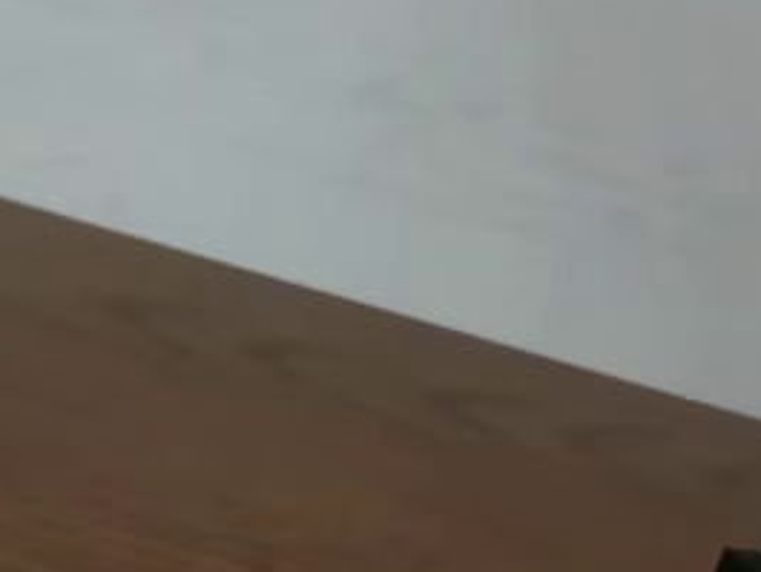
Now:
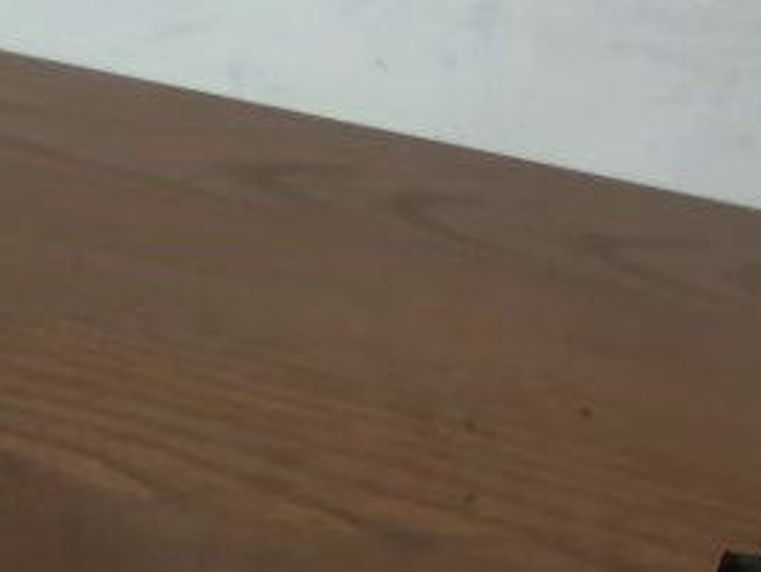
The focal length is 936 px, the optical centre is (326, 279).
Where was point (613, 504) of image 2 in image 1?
out of view
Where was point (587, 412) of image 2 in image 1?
[416, 568]
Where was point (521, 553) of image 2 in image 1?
out of view
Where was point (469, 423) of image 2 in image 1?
out of view
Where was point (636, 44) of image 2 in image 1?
[486, 214]
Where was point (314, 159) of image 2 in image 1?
[180, 296]
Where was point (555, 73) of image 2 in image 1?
[413, 232]
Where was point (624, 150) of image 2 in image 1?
[472, 308]
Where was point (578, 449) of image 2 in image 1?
out of view
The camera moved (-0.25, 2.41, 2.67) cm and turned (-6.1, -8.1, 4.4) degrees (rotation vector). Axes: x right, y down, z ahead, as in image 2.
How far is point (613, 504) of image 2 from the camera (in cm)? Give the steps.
Same point in image 1: out of view, so can't triangulate
Depth by eye ≈ 35.8 cm
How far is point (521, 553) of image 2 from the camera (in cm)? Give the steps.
Same point in image 1: out of view, so can't triangulate
Depth by eye ≈ 32.8 cm
